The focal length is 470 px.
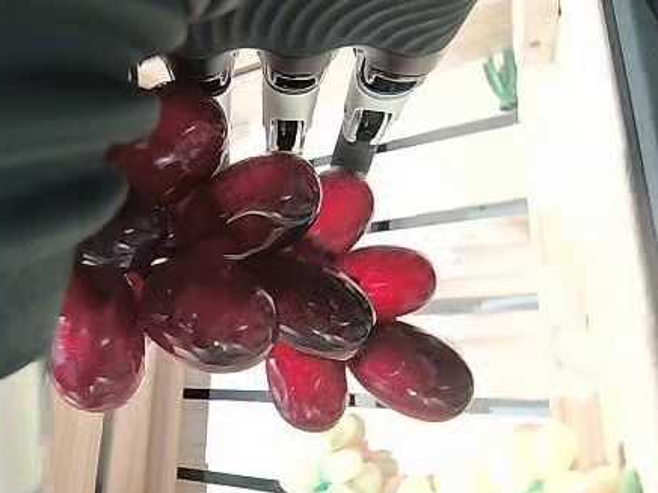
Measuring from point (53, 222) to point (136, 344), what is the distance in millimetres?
50

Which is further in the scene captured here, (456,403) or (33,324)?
(456,403)

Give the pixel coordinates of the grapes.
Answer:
(242, 291)

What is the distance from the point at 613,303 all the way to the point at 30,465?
0.264m

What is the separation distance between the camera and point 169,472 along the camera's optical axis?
457mm

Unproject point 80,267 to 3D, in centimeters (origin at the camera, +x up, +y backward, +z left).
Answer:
(-0.4, -9.7, 5.3)

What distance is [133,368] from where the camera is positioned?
0.101m

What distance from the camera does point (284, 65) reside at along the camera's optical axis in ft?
0.375

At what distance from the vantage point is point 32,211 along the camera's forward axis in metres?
0.054

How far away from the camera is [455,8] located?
0.094m

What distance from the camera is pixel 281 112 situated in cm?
13.7

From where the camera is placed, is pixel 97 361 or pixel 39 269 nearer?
pixel 39 269

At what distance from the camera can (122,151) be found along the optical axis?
0.100 meters

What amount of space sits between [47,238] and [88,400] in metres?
0.062

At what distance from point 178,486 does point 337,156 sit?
432mm

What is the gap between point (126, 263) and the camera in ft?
0.334

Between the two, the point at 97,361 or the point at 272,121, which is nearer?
the point at 97,361

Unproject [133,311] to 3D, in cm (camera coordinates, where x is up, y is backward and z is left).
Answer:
(-1.4, -9.8, 4.2)
